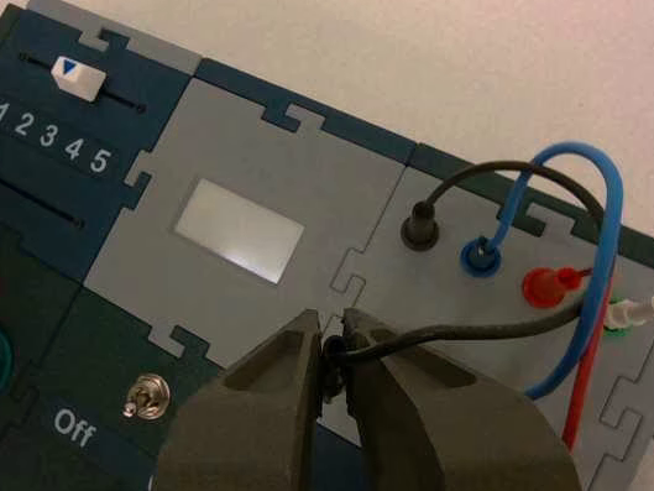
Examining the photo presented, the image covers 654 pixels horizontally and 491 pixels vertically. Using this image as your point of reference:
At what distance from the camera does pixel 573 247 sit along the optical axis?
0.608 feet

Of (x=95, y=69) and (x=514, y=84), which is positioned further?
(x=514, y=84)

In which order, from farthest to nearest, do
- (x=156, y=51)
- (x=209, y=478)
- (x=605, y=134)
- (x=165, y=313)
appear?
(x=605, y=134), (x=156, y=51), (x=165, y=313), (x=209, y=478)

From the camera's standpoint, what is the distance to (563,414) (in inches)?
6.95

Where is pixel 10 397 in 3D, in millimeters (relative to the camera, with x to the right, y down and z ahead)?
(-130, 63, 209)

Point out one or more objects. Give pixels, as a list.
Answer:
- black wire [512, 329]
- blue lead [613, 207]

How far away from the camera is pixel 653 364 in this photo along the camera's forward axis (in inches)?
6.91

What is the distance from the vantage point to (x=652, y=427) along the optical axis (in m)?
0.17

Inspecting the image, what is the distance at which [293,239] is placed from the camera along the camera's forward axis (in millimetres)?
202

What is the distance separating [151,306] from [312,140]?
92 millimetres

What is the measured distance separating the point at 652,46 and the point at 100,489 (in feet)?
1.09

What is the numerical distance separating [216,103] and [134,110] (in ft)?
0.12

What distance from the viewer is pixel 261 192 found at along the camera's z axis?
0.21m

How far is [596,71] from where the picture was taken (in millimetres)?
281

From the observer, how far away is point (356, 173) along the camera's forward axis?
0.20 meters

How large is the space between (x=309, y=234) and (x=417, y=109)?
0.13 meters

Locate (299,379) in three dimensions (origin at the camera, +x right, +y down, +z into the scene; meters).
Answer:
(-0.005, 0.024, 0.093)
